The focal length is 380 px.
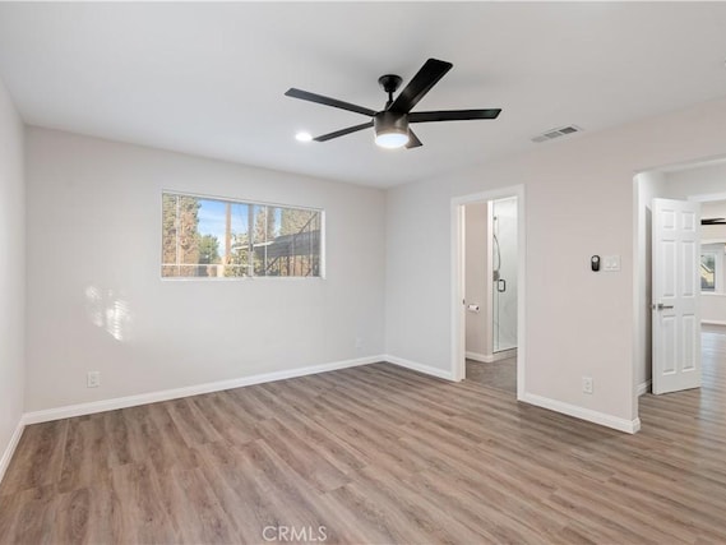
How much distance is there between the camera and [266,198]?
15.4 feet

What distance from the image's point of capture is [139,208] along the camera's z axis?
3.90 metres

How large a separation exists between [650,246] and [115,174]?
5727 mm

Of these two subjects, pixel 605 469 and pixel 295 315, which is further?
pixel 295 315

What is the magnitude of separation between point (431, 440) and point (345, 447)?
68cm

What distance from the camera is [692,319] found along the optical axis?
4235 millimetres

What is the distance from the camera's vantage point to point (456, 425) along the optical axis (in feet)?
10.7

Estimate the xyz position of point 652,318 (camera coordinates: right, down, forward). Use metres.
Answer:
(3.25, 0.52, 4.15)

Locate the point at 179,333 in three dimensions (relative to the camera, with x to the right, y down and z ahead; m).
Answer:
(-1.93, 0.64, 4.10)

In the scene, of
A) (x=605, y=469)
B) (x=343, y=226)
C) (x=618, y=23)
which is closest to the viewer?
(x=618, y=23)

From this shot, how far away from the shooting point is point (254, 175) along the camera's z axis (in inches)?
181

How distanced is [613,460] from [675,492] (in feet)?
1.37

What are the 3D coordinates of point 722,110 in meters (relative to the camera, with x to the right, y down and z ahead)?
(2.54, -1.14, 2.59)

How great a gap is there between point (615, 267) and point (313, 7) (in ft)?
9.87

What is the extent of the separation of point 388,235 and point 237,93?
330 centimetres

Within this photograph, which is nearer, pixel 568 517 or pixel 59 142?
pixel 568 517

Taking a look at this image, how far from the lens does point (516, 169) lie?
12.9ft

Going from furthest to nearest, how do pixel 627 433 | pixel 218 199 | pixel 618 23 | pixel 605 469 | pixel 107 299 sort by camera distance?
1. pixel 218 199
2. pixel 107 299
3. pixel 627 433
4. pixel 605 469
5. pixel 618 23

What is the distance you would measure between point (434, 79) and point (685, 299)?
427 centimetres

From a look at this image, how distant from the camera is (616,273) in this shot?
317 cm

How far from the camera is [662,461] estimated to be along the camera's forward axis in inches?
102

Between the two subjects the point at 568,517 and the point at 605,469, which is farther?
the point at 605,469

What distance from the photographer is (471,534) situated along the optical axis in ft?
6.29
